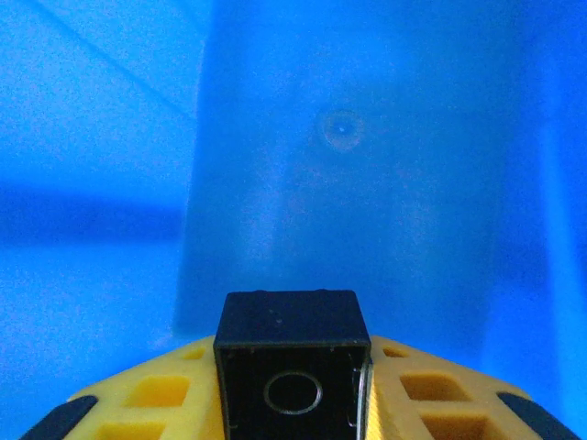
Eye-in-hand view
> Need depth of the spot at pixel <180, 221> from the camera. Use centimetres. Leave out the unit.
15.1
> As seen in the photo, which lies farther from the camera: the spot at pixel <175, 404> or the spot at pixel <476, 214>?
spot at pixel <476, 214>
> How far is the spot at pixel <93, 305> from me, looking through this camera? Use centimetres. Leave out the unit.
10.8
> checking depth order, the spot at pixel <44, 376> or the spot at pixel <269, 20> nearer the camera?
spot at pixel <44, 376>
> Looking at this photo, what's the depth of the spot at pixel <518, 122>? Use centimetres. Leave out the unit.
13.6
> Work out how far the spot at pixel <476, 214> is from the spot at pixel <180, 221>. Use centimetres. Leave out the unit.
11.8
